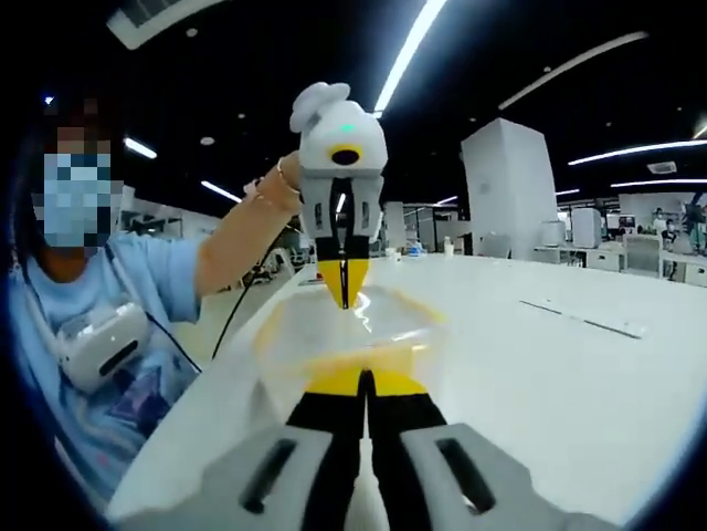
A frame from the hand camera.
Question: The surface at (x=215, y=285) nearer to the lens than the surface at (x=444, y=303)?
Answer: Yes

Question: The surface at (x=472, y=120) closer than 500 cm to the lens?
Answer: Yes

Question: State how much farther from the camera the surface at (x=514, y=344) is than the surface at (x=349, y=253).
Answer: Around 3.4 cm

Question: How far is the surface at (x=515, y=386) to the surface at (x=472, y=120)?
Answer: Around 374.4 cm

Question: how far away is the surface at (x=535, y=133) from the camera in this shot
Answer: Around 246.5 cm

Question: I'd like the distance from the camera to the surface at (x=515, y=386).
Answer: Around 16.6 cm

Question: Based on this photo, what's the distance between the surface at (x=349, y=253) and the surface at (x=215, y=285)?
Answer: Around 26.7 cm

